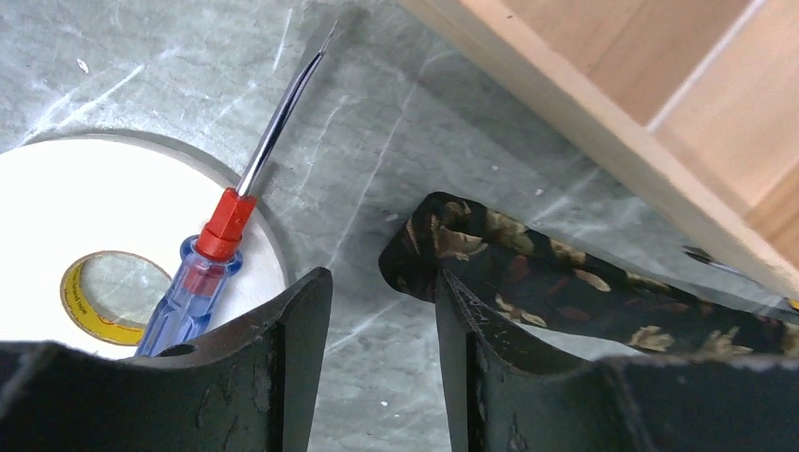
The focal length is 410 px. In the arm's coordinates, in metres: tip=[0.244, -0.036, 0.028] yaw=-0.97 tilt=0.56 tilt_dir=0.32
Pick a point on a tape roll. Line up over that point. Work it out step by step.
Tape roll: at (104, 195)
Where the gripper would land: (375, 255)
Gap right in the picture ≈ -0.093 m
Gap up in the picture ≈ 0.030 m
Picture right, in the arm's axes = (cos(yaw), sin(yaw)) = (cos(-0.97), sin(-0.97)) = (0.565, -0.825)
Picture up, in the arm's axes = (-sin(yaw), cos(yaw)) = (0.825, 0.565)
Move = gap right × picture right + gap up × picture up = -0.093 × (0.565, -0.825) + 0.030 × (0.825, 0.565) = (-0.028, 0.094) m
Goal = tip + move = (0.244, -0.036) + (-0.028, 0.094) = (0.216, 0.058) m
Distance to move = √((-0.028)² + 0.094²) = 0.098 m
Lined up before the move (within 0.02 m)? 0.098 ≥ 0.02, so no
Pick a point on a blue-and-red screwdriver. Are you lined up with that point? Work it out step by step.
Blue-and-red screwdriver: at (212, 258)
Where the gripper would land: (375, 255)
Gap right in the picture ≈ -0.056 m
Gap up in the picture ≈ 0.012 m
Picture right, in the arm's axes = (cos(yaw), sin(yaw)) = (cos(-0.97), sin(-0.97)) = (0.565, -0.825)
Picture up, in the arm's axes = (-sin(yaw), cos(yaw)) = (0.825, 0.565)
Move = gap right × picture right + gap up × picture up = -0.056 × (0.565, -0.825) + 0.012 × (0.825, 0.565) = (-0.022, 0.053) m
Goal = tip + move = (0.244, -0.036) + (-0.022, 0.053) = (0.222, 0.017) m
Distance to move = √((-0.022)² + 0.053²) = 0.057 m
Lined up (within 0.02 m)? 0.057 ≥ 0.02, so no
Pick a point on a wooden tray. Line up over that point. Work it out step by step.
Wooden tray: at (659, 79)
Where the gripper would land: (375, 255)
Gap right in the picture ≈ 0.079 m
Gap up in the picture ≈ 0.069 m
Picture right, in the arm's axes = (cos(yaw), sin(yaw)) = (cos(-0.97), sin(-0.97)) = (0.565, -0.825)
Picture up, in the arm's axes = (-sin(yaw), cos(yaw)) = (0.825, 0.565)
Move = gap right × picture right + gap up × picture up = 0.079 × (0.565, -0.825) + 0.069 × (0.825, 0.565) = (0.102, -0.026) m
Goal = tip + move = (0.244, -0.036) + (0.102, -0.026) = (0.346, -0.062) m
Distance to move = √(0.102² + (-0.026)²) = 0.105 m
Lined up before the move (within 0.02 m)? 0.105 ≥ 0.02, so no
